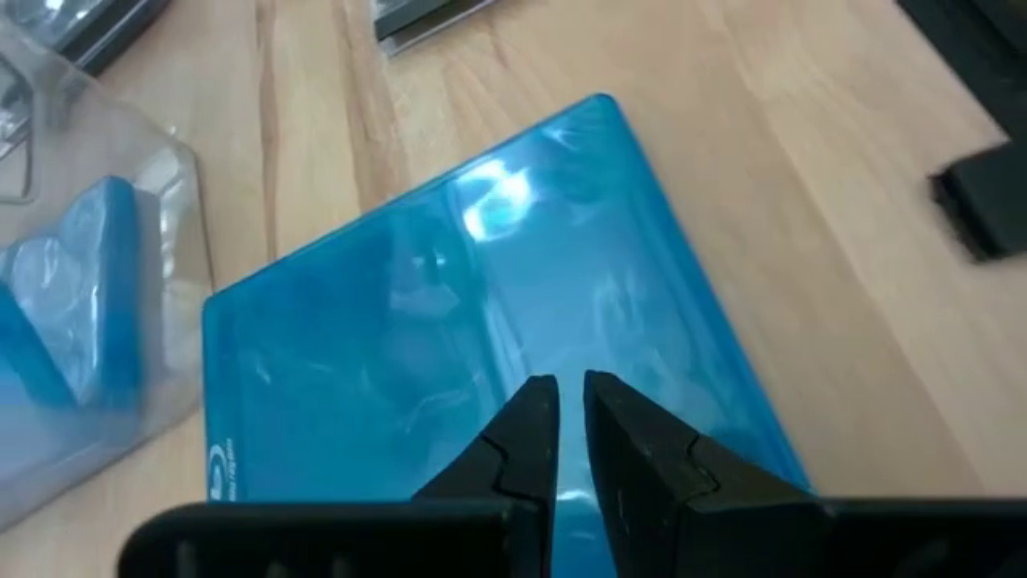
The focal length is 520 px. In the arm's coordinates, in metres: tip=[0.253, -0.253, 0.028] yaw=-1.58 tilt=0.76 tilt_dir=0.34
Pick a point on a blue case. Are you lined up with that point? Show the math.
Blue case: at (519, 273)
Where the gripper would land if it went straight down: (597, 409)
Error right in the image ≈ -0.019 m
Error up in the image ≈ 0.039 m
Image right, in the arm's axes = (cos(yaw), sin(yaw)) = (cos(-1.58), sin(-1.58)) = (-0.009, -1.000)
Image up, in the arm's axes = (-sin(yaw), cos(yaw)) = (1.000, -0.009)
Move = error right * image right + error up * image up = -0.019 * (-0.009, -1.000) + 0.039 * (1.000, -0.009) = (0.039, 0.019) m
Goal = tip + move = (0.253, -0.253) + (0.039, 0.019) = (0.292, -0.234) m
Length of the move = sqrt(0.039^2 + 0.019^2) = 0.043 m
Lined up (within 0.02 m)? 0.043 >= 0.02, so no
